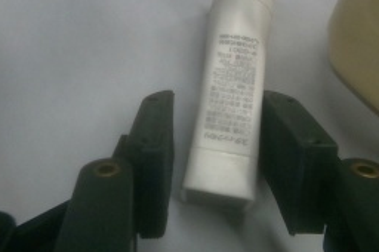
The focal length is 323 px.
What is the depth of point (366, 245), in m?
0.051
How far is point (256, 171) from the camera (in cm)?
8.9
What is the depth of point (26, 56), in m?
0.133
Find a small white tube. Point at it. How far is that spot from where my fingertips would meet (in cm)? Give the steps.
Where the fingertips would meet: pixel (212, 113), depth: about 11.2 cm
Small white tube: pixel (233, 82), depth: about 10.1 cm
Ahead = object depth - fingertip depth = 10.1 - 11.2 = -1.1 cm
Right of the fingertips: about 0.5 cm
Down from the fingertips: about -1.0 cm
Straight-line distance = sqrt(ahead^2 + right^2 + down^2) = sqrt((-1.1)^2 + 0.5^2 + (-1.0)^2) = 1.6 cm
